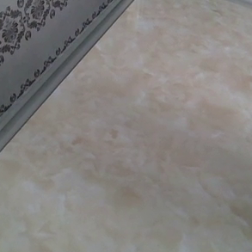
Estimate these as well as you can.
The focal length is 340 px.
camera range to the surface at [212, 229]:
37.6 centimeters.
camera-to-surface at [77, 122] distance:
45.0 centimeters.
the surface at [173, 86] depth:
49.5 centimeters.
